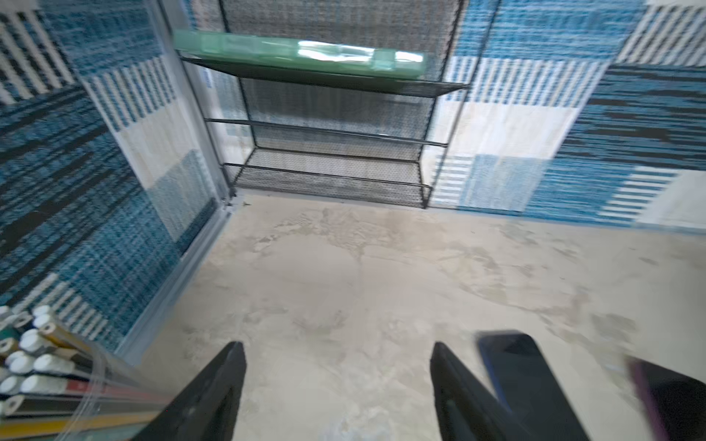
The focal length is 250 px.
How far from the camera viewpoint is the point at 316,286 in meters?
0.357

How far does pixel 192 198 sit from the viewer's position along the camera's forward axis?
466 millimetres

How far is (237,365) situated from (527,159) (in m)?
0.539

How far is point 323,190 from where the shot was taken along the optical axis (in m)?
0.512

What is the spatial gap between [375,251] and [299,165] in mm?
244

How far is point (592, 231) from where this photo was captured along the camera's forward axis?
1.410ft

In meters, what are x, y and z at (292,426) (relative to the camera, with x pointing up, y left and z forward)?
(-0.202, 0.049, 0.249)

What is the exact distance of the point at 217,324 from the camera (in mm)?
320

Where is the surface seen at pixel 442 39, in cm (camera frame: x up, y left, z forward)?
(23.2, -14.4, 35.0)

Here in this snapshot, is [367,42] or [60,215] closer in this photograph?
[60,215]

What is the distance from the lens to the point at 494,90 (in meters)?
0.390

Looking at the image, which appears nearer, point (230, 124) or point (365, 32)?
point (365, 32)

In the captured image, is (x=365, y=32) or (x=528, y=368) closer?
(x=528, y=368)

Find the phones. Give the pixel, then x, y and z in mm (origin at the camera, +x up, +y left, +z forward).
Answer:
(512,367), at (-163, -194, 279)

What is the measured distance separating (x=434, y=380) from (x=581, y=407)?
11.94 inches

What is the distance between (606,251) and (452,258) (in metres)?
0.252

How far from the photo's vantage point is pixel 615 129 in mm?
398

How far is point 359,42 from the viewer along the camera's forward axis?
362 mm
